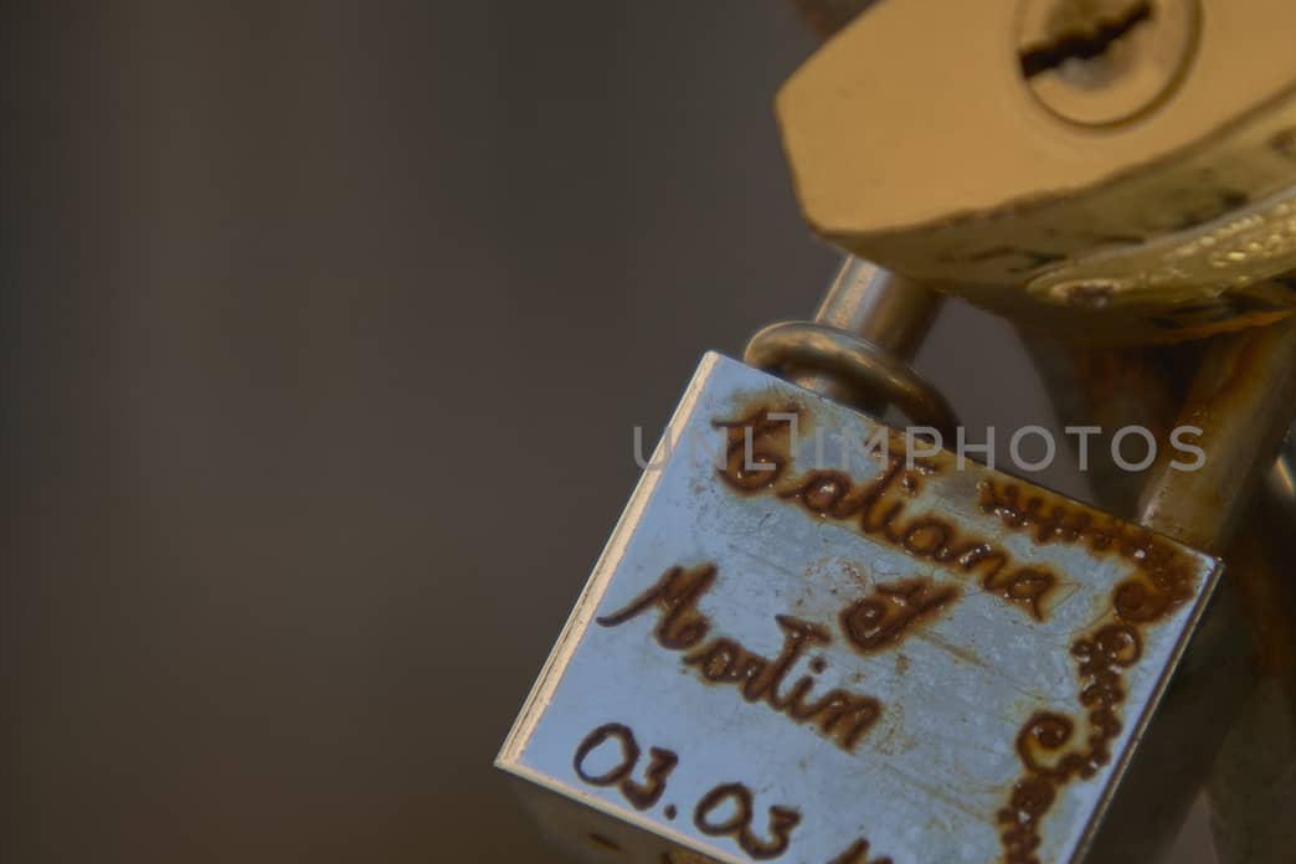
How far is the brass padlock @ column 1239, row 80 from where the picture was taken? Approximately 0.102 m
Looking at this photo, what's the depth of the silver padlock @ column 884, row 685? Approximately 0.123 m
